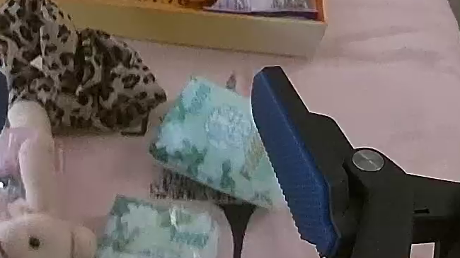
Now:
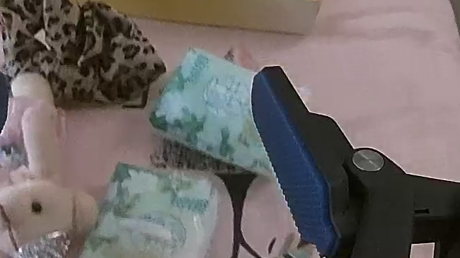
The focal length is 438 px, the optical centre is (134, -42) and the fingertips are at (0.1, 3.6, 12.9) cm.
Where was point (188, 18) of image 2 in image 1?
[190, 41]
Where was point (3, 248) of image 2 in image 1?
out of view
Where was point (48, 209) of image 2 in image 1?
[46, 244]
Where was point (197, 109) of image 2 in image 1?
[198, 142]
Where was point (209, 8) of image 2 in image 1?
[212, 31]
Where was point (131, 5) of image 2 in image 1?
[131, 27]
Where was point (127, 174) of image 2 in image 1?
[127, 208]
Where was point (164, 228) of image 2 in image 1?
out of view
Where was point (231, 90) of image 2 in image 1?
[233, 122]
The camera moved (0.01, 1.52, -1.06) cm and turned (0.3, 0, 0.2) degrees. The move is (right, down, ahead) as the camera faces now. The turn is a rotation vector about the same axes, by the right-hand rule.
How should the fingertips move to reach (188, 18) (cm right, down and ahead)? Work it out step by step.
In image 1: (190, 41)
Lens distortion: small
Corrected for the turn = (190, 41) rotated by (-0.3, 0, -0.2) degrees = (190, 43)
Shift in y = 43 - 18 = 25 px
Pixels from centre = 43 - (-42) = 85 px
Depth = (focal length · move down - pixels from centre · move ahead) / shift = (438 · 1.52 - 85 · (-1.06)) / 25 = (665.76 - (-90.1)) / 25 = 755.86 / 25 = 30.2 cm
Right of the camera = (x - centre x) · depth / focal length = (188 - 134) · 30.2 / 438 = 3.7 cm
Down from the camera = (y - centre y) · depth / focal length = (18 - (-42)) · 30.2 / 438 = 4.1 cm
From the fingertips = (right, down, depth) - fingertips = (3.7, 4.1, 30.2) - (0.1, 3.6, 12.9) = (3.6, 0.5, 17.3) cm
Would the fingertips close on that exact spot? no
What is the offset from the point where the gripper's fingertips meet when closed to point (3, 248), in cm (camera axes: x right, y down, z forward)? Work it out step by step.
In image 1: out of view, so can't triangulate
Depth by eye ≈ 17.0 cm
Right of the camera ≈ -6.3 cm
Down from the camera ≈ 14.0 cm
From the fingertips = (right, down, depth) - fingertips = (-6.3, 14.0, 17.0) - (0.1, 3.6, 12.9) = (-6.4, 10.4, 4.1) cm
Would the fingertips close on that exact spot? no
